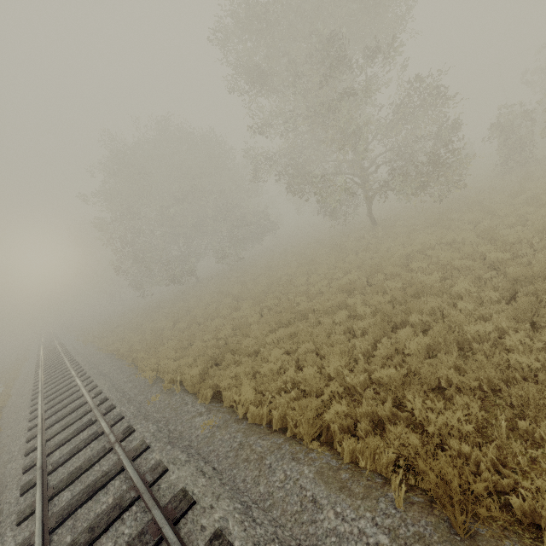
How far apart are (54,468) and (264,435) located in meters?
5.85

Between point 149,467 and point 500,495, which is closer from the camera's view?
point 500,495

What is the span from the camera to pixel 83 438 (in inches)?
314

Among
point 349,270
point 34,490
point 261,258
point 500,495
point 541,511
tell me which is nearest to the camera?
point 541,511

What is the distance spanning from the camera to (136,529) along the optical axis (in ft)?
14.3

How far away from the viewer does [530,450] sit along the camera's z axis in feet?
11.9

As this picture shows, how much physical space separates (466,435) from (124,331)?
80.5ft

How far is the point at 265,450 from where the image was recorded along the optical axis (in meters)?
4.96

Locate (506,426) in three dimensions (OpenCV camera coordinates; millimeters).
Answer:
(3542, 2338, 4145)

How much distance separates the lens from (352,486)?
12.5ft

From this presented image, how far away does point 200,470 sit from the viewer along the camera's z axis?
198 inches

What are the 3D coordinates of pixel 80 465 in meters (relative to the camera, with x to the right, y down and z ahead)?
(-4.64, 4.64, 6.59)

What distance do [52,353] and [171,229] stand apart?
1673cm

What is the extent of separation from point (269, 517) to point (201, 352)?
25.7 feet

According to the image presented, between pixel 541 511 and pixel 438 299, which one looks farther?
pixel 438 299

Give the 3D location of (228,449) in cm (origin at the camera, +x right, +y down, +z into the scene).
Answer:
(-88, 346, 536)

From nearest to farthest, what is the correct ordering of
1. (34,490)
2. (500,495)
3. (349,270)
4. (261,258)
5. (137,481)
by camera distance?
(500,495)
(137,481)
(34,490)
(349,270)
(261,258)

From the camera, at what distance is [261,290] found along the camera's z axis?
1661cm

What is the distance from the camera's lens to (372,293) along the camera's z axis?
985 centimetres

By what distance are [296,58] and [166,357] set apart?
16.3 meters

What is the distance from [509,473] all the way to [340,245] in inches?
602

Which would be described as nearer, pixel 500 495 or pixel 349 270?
pixel 500 495
